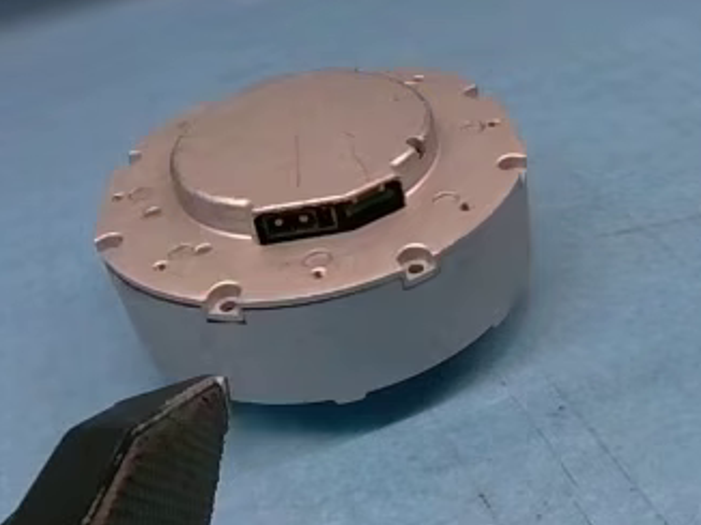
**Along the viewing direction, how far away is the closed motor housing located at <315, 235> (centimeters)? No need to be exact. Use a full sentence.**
From the viewpoint of this photo, the closed motor housing located at <315, 235> is 17 centimeters away.

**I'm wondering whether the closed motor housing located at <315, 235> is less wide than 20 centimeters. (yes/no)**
yes

